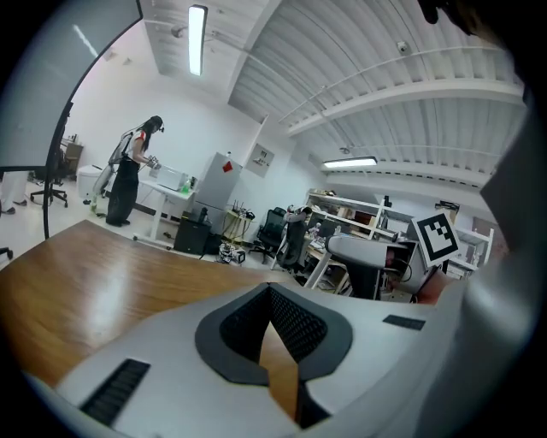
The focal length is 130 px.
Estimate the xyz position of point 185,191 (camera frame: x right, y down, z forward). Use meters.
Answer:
(-1.150, -0.323, 1.515)

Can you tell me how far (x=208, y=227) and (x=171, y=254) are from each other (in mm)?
1331

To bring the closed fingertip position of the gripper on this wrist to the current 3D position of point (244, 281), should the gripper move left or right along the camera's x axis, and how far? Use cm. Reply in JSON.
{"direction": "left", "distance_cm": 12.1}

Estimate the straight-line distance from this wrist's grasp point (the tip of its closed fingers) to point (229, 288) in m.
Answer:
0.397

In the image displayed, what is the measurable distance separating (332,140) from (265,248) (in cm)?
287.2

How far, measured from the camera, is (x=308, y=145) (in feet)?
10.202

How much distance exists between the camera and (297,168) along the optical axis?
319.6cm

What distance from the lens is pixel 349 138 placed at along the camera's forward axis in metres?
2.144

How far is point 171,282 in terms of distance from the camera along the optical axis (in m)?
0.300

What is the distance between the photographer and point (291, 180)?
318.3 centimetres

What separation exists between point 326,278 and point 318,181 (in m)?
2.740

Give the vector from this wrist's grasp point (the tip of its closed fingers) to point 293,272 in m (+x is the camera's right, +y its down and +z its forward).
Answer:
(0.334, 0.839, 1.796)

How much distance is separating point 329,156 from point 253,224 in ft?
8.884

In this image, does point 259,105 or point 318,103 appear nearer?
point 318,103

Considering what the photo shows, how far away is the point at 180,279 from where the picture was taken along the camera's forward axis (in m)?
0.336

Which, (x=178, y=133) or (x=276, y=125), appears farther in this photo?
(x=276, y=125)

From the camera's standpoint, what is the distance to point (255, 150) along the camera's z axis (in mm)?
2512

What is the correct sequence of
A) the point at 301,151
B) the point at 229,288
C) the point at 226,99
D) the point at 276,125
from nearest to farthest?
the point at 229,288
the point at 226,99
the point at 276,125
the point at 301,151

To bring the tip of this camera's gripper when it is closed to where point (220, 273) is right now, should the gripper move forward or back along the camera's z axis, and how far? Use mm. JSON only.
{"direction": "forward", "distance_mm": 364}

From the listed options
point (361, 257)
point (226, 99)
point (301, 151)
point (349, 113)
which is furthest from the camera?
point (301, 151)

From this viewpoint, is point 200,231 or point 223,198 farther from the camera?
point 223,198

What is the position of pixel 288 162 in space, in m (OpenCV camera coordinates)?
(0.402, -1.263, 2.959)

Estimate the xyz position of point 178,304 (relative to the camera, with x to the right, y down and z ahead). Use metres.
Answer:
(-0.239, 0.227, 0.249)

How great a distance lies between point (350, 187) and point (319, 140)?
1663mm

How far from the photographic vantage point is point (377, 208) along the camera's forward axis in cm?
205.4

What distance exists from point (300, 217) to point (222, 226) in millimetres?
1578

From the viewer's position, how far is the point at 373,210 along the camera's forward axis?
7.524 feet
